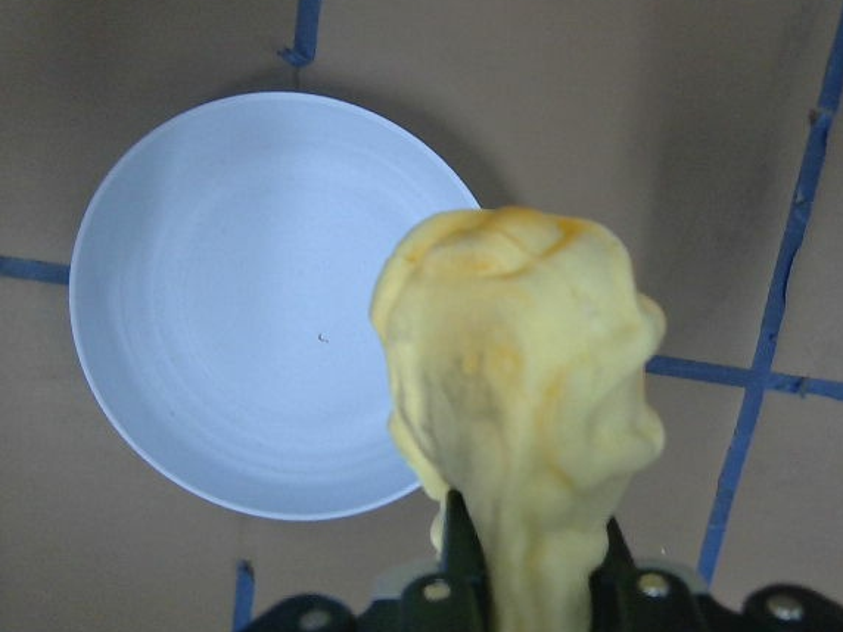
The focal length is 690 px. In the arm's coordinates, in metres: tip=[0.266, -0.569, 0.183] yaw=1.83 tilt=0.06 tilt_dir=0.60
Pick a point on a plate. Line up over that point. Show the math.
Plate: pixel (238, 239)
Where the gripper would land: (492, 339)
Offset right in the image ≈ -0.120 m
Offset up in the image ≈ 0.055 m
Image right, in the arm's axes = (cos(yaw), sin(yaw)) = (cos(1.83), sin(1.83)) = (-0.256, 0.967)
Image up, in the arm's axes = (-sin(yaw), cos(yaw)) = (-0.967, -0.256)
Move = offset right × image right + offset up × image up = -0.120 × (-0.256, 0.967) + 0.055 × (-0.967, -0.256) = (-0.022, -0.130) m
Goal = tip + move = (0.266, -0.569) + (-0.022, -0.130) = (0.244, -0.699) m
Length of the move = √((-0.022)² + (-0.130)²) = 0.132 m
Lined up to begin with (within 0.02 m)? 0.132 ≥ 0.02, so no
